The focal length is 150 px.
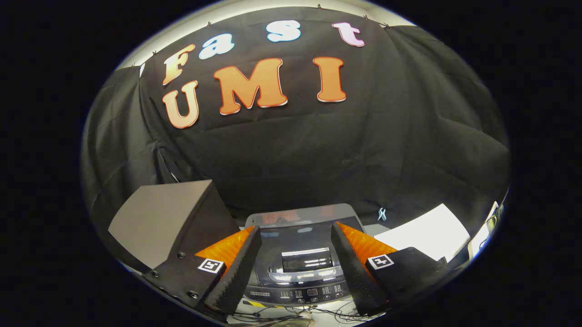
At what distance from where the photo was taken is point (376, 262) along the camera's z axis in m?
0.06

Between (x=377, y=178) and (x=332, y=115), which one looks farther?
(x=377, y=178)

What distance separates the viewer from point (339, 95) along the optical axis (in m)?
0.68

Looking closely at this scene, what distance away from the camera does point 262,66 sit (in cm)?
56.4

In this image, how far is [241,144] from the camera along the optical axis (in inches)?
30.45

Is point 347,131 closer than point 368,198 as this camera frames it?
Yes

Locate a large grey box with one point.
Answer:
(163, 218)

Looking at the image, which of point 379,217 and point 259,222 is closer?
point 259,222

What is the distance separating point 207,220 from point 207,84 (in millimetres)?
768

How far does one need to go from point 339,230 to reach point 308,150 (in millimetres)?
713

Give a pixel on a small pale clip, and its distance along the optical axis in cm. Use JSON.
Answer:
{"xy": [381, 214], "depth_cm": 110.5}

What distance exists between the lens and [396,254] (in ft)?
0.20

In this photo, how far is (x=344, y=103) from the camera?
2.297 feet

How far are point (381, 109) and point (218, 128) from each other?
0.96m

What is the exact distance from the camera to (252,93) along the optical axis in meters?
0.63

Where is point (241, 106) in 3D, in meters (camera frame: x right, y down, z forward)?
(-0.280, -0.353, 0.667)

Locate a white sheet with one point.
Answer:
[427, 236]

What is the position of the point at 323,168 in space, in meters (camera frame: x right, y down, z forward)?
(0.173, 0.018, 0.882)

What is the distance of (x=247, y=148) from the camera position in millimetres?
789

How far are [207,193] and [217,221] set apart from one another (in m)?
0.09
